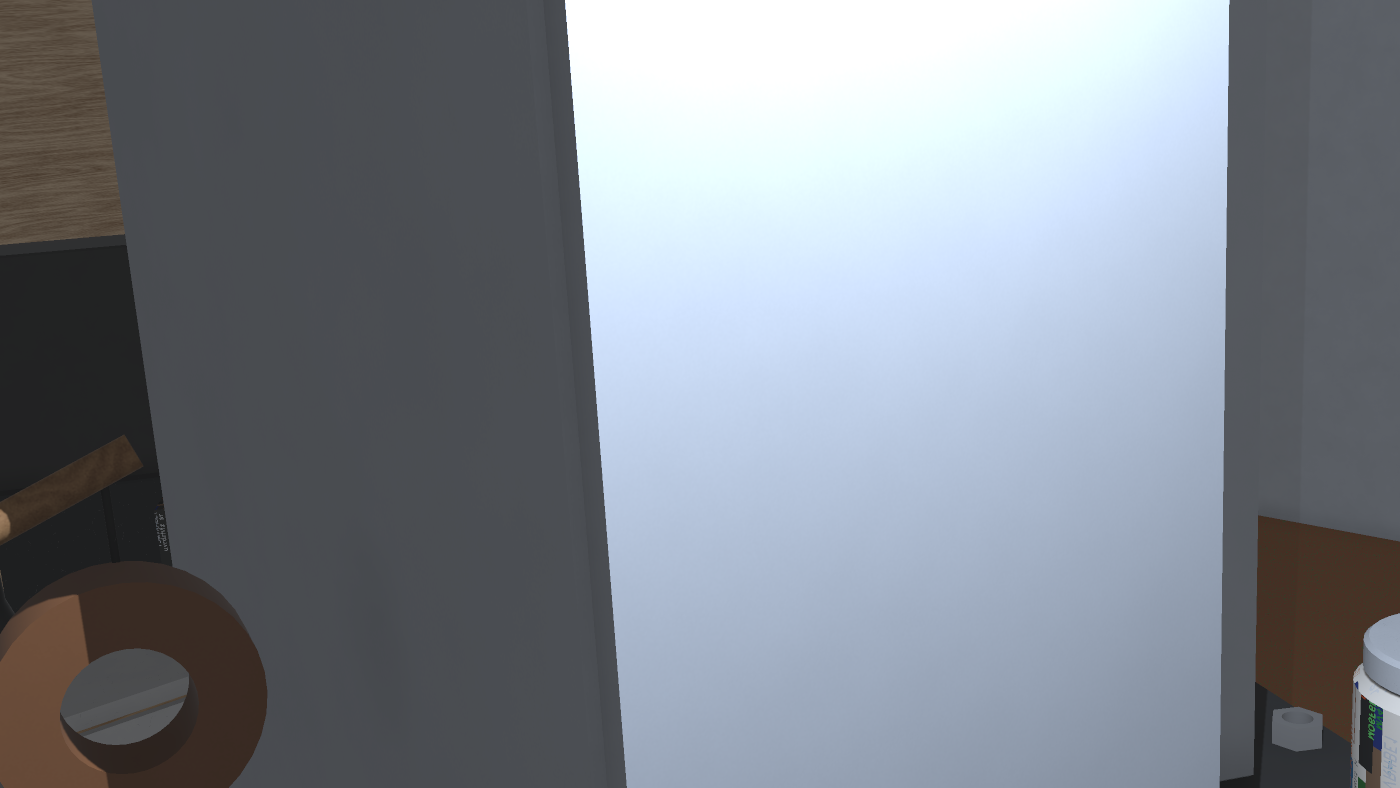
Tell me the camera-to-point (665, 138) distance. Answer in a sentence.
Seen from the camera, point (665, 138) lies at a depth of 30.0 cm.
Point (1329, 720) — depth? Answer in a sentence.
The distance between the lens and point (1329, 720) is 258.0 cm.
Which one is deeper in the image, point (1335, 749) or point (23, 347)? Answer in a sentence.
When point (23, 347) and point (1335, 749) are compared by camera distance, the farther is point (23, 347).
